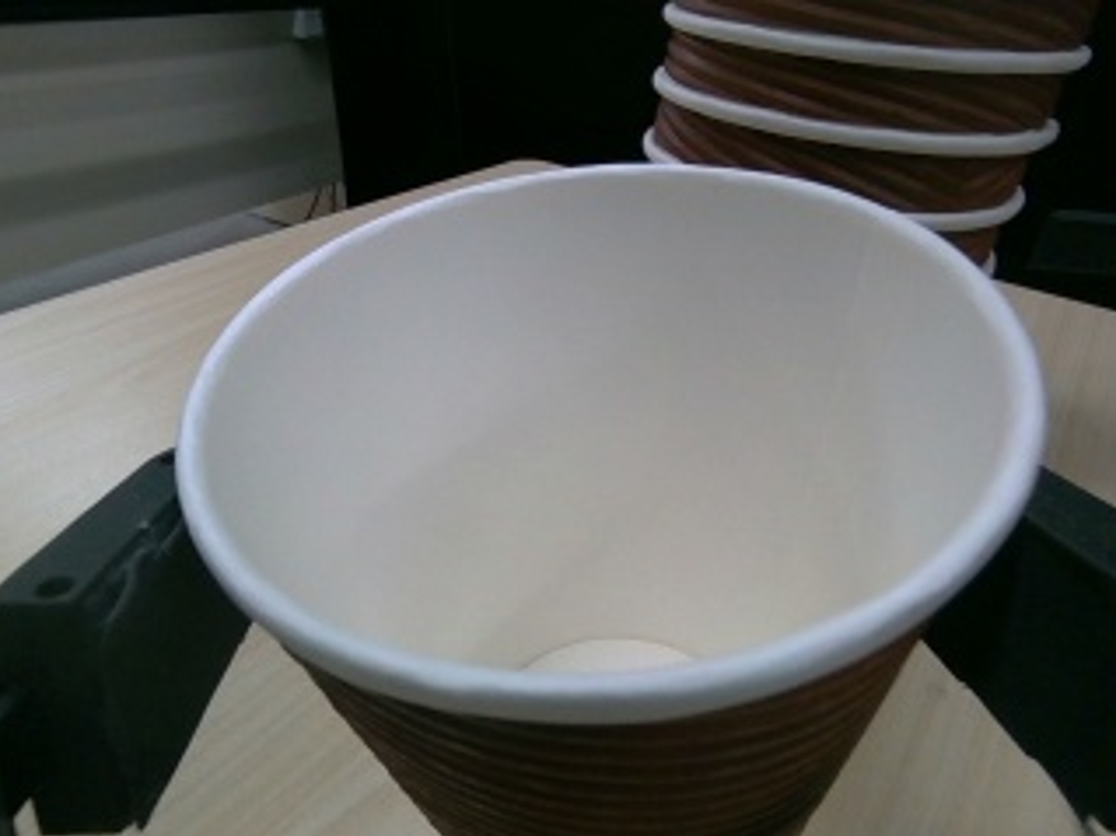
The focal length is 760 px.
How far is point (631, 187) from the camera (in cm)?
10.2
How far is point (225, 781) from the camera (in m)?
0.197
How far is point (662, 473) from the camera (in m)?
0.126
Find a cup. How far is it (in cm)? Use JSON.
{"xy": [603, 435], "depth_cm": 12.6}
